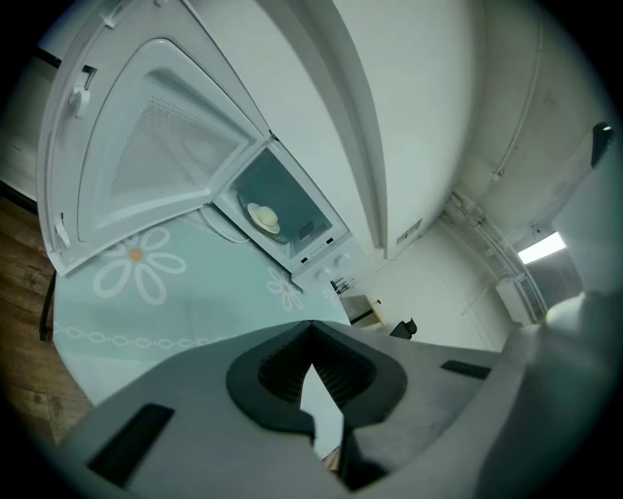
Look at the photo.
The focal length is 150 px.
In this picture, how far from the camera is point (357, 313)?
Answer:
approx. 104.7 in
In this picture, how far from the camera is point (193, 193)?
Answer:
approx. 9.7 in
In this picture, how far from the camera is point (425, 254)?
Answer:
approx. 100.6 in
